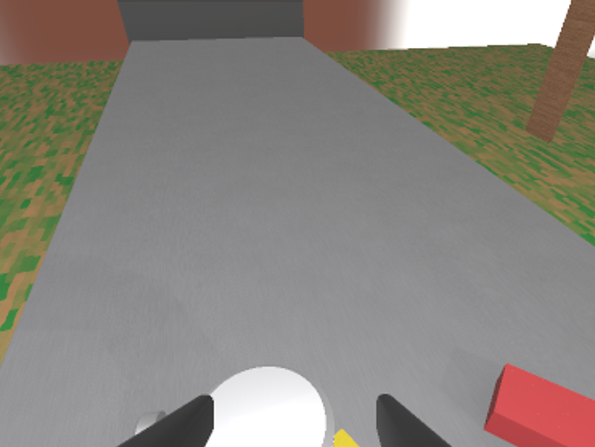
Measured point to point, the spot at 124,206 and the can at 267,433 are 47cm apart.
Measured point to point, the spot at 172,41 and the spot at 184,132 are 95cm apart.
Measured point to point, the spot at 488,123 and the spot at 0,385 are 288cm apart.
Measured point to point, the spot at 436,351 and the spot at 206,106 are 77cm apart.
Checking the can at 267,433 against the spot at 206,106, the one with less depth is the can at 267,433.
